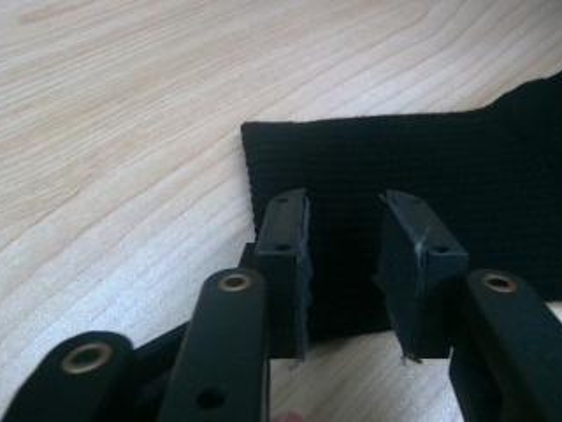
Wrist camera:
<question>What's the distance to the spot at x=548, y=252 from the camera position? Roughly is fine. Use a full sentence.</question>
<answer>The z-distance from the camera to the spot at x=548, y=252 is 112 millimetres.</answer>
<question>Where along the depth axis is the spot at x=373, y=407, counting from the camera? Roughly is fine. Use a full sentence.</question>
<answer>From where the picture was taken, the spot at x=373, y=407 is about 100 millimetres away.</answer>
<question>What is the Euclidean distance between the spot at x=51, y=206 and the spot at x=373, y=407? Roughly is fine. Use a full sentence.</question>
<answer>A string stretched from the spot at x=51, y=206 to the spot at x=373, y=407 would measure 116 millimetres.</answer>
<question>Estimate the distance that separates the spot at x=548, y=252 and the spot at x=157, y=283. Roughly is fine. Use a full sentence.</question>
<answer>The estimated distance from the spot at x=157, y=283 to the spot at x=548, y=252 is 121 millimetres.</answer>
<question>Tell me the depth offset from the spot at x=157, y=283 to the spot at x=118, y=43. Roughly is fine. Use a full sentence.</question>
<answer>In this image, the spot at x=118, y=43 is behind the spot at x=157, y=283 by roughly 47 millimetres.</answer>
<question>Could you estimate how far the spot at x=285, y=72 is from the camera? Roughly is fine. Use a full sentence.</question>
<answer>From where the picture was taken, the spot at x=285, y=72 is about 154 millimetres away.</answer>
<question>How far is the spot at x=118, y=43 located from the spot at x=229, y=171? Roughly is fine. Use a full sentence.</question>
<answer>As the crow flies, the spot at x=118, y=43 to the spot at x=229, y=171 is 81 millimetres.</answer>
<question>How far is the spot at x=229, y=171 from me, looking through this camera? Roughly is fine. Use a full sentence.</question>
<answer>The distance between the lens and the spot at x=229, y=171 is 133 millimetres.</answer>
